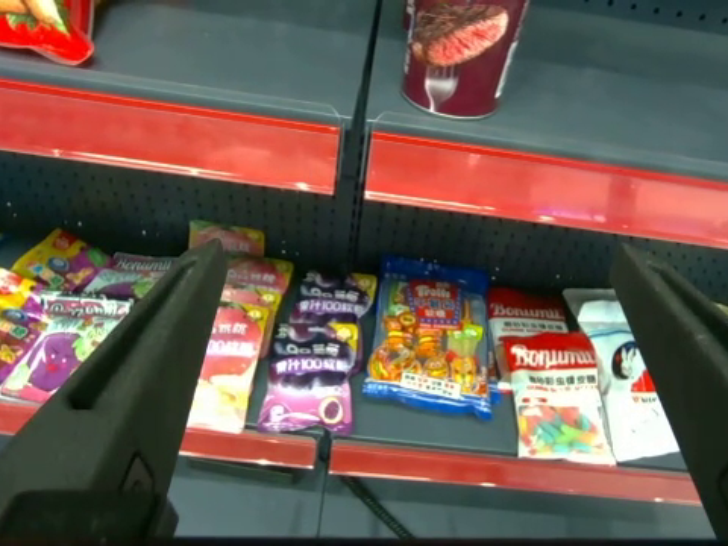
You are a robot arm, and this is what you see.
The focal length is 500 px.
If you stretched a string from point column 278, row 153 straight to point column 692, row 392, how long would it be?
around 9.9 inches
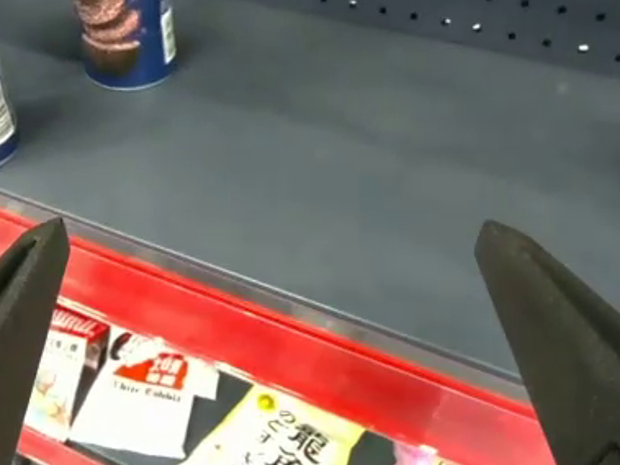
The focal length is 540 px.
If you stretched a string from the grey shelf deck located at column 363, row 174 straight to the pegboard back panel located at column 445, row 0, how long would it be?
around 7.5 inches
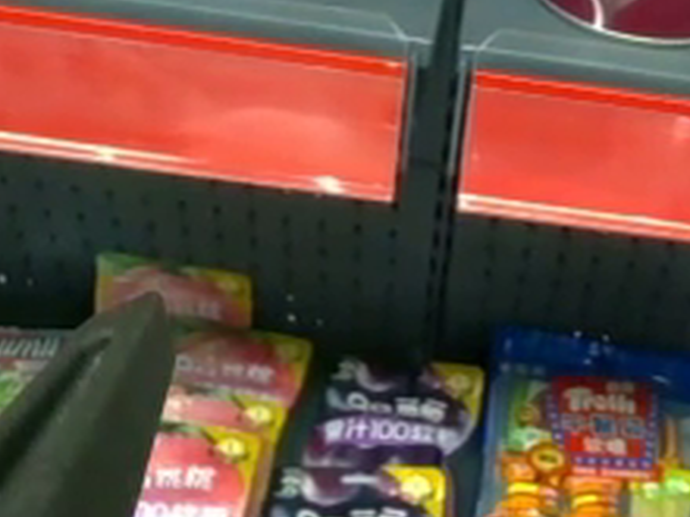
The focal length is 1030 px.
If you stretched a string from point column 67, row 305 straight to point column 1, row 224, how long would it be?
around 3.1 inches
